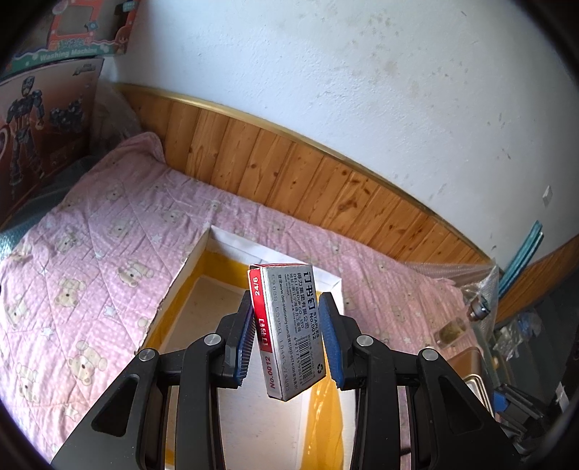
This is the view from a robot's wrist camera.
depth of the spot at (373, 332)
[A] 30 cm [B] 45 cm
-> B
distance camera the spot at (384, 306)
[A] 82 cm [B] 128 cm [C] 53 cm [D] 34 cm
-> C
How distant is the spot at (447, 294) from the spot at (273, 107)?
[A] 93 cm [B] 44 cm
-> A
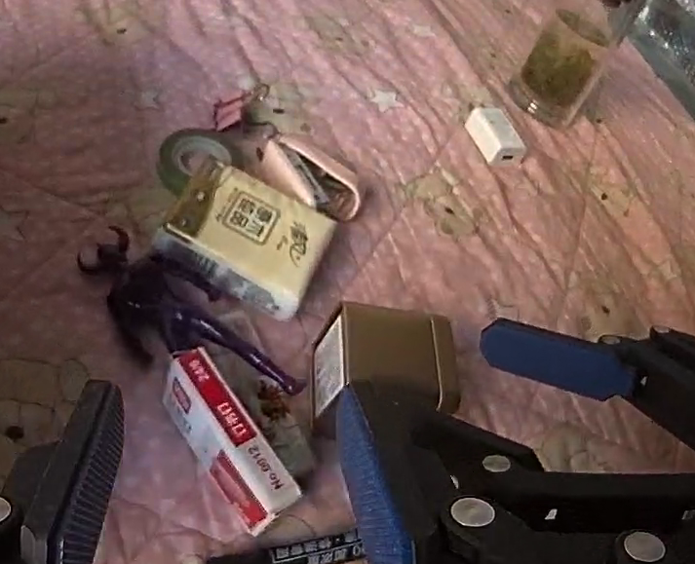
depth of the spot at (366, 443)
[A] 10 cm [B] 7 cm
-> A
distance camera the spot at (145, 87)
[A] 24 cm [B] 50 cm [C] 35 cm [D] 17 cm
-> C
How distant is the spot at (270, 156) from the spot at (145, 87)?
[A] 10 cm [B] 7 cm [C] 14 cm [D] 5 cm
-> A
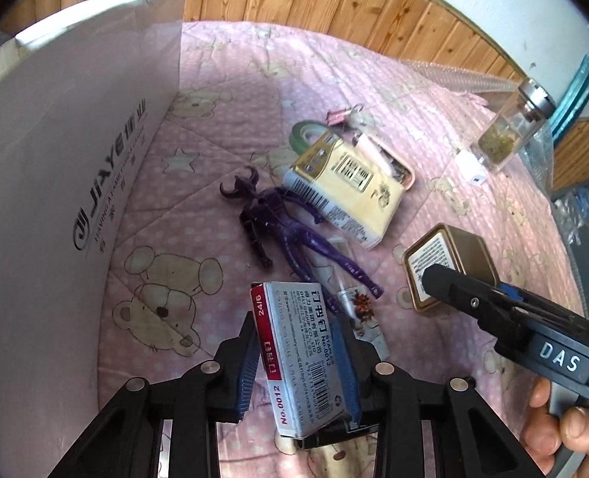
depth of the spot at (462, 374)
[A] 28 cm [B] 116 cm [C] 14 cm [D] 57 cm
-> C
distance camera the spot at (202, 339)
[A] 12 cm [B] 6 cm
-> A
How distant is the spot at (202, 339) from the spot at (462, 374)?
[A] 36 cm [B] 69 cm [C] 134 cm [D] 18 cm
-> D
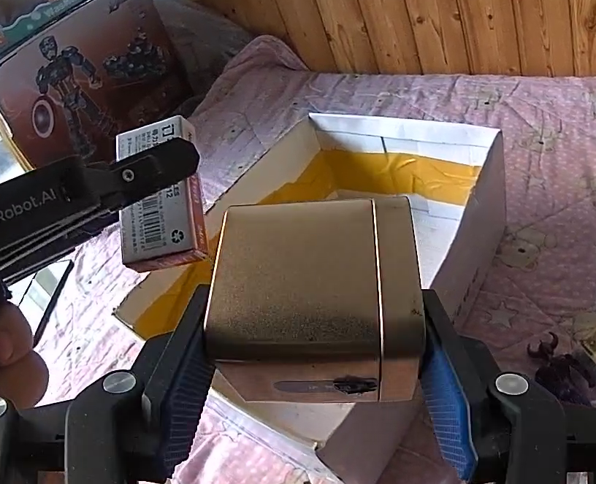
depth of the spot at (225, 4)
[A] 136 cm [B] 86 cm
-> B
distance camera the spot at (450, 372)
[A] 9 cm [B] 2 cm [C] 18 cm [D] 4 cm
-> A
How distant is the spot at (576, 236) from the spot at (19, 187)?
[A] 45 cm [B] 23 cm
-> A
